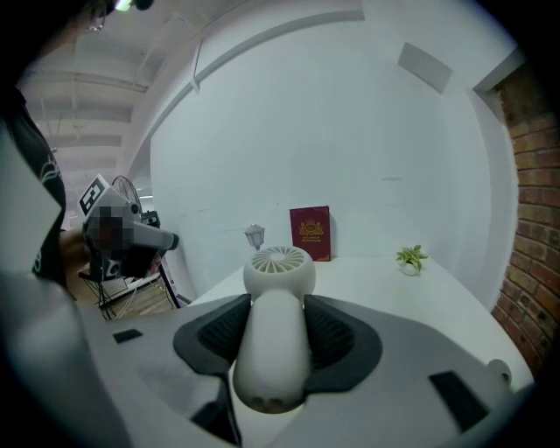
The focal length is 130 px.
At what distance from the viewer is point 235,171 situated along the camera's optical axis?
645mm

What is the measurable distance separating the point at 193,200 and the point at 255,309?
977mm

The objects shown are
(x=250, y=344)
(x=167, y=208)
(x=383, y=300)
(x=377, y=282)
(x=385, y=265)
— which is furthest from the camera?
(x=167, y=208)

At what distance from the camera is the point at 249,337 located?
7.2cm

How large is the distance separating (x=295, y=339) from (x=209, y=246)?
928 mm

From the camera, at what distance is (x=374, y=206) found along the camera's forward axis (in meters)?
0.434

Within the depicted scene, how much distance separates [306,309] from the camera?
9.5 cm

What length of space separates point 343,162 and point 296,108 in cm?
32.0

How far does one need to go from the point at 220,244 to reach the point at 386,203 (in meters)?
0.895

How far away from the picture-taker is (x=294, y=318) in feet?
0.272

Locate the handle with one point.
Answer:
(272, 351)

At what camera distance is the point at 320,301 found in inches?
3.55

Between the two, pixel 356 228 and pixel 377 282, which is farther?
pixel 356 228

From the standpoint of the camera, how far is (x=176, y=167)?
86.8cm

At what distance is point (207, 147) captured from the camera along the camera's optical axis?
693 mm

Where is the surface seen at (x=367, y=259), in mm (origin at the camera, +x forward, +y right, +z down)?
(460, 344, 134)

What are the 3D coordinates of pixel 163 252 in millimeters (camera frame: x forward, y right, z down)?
(172, -192, 44)

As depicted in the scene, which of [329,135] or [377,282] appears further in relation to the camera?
[329,135]
